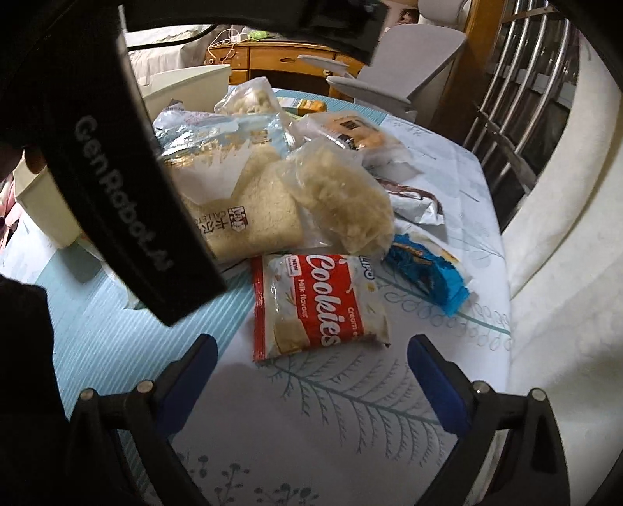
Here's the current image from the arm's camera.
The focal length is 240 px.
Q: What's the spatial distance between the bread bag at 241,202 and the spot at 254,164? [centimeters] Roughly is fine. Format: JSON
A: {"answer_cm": 3}
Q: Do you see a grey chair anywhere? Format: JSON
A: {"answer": true}
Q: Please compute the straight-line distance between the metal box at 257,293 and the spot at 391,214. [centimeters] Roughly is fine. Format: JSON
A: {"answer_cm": null}
